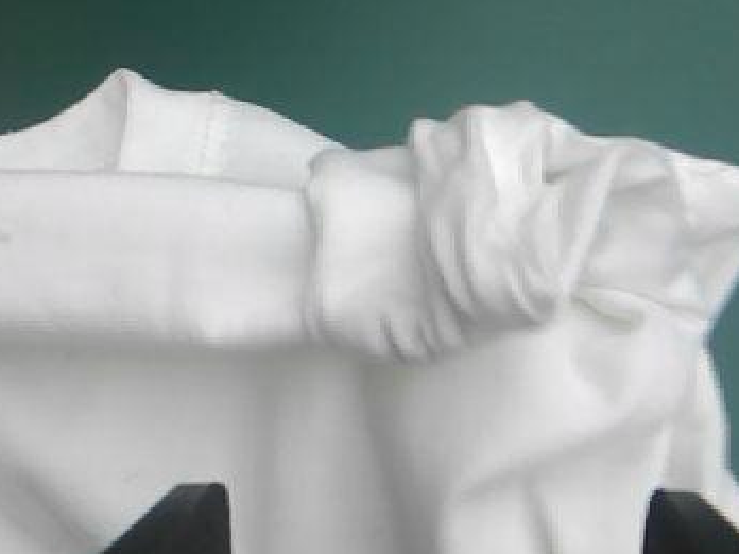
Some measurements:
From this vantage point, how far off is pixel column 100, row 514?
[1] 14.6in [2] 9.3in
[2] 9.3in
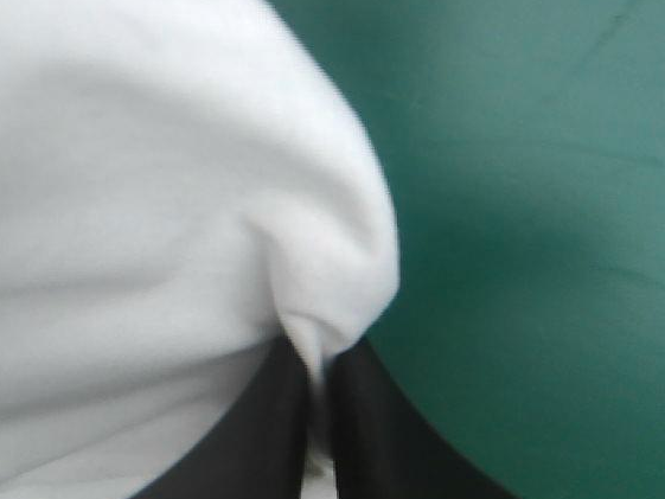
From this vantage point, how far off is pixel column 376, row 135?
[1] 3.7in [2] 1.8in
[1] 3.7in
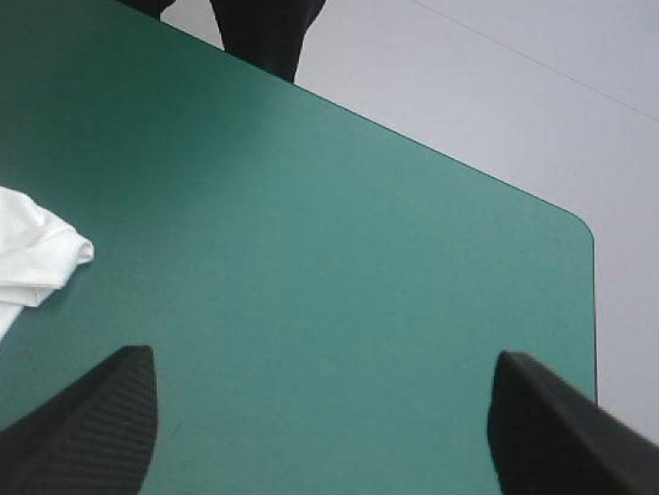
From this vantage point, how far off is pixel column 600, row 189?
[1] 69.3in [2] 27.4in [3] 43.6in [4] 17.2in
[1] 69.3in
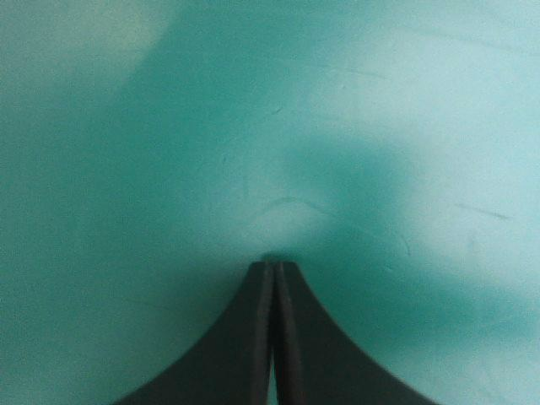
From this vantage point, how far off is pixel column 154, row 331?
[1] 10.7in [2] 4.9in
[2] 4.9in
